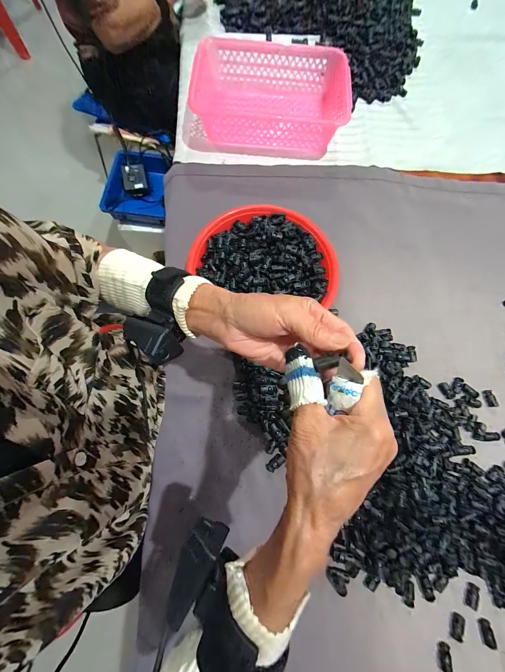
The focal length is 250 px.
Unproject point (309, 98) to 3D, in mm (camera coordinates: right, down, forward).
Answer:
(134, -560, 591)

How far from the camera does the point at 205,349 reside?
42.1 centimetres

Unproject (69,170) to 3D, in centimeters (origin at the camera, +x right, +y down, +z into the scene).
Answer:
(-112.5, -102.0, 154.7)

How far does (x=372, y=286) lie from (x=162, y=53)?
0.82 m

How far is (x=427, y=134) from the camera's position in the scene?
22.35 inches

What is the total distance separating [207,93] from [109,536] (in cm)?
81.0

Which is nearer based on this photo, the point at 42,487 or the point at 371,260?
the point at 42,487

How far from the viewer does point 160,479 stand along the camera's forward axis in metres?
0.36

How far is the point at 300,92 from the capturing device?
1.937 ft

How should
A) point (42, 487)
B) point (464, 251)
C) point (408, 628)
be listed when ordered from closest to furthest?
point (42, 487) < point (408, 628) < point (464, 251)

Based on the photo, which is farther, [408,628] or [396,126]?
[396,126]

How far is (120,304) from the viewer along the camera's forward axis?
0.30m

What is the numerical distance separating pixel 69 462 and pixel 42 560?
0.244 ft

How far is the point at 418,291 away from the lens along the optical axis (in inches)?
18.30

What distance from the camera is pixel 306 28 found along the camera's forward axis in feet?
2.16

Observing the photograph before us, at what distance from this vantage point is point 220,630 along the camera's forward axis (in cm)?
17.2

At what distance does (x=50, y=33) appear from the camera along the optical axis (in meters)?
1.40

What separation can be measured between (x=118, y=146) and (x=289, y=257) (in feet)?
2.87

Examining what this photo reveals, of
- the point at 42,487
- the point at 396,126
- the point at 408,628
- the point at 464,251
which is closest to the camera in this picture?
the point at 42,487

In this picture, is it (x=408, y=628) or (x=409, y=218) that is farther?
(x=409, y=218)

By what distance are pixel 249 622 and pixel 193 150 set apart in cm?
71.3

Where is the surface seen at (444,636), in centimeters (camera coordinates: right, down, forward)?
(25.2, 39.6, 33.0)

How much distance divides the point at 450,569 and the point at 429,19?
1396 millimetres
